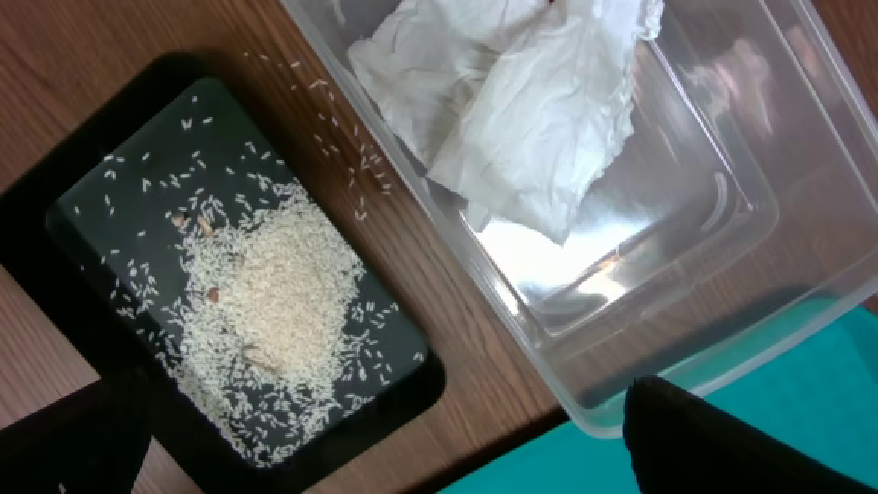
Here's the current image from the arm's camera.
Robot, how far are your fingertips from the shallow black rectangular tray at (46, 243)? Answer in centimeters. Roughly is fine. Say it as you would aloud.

Thirty-five centimetres.

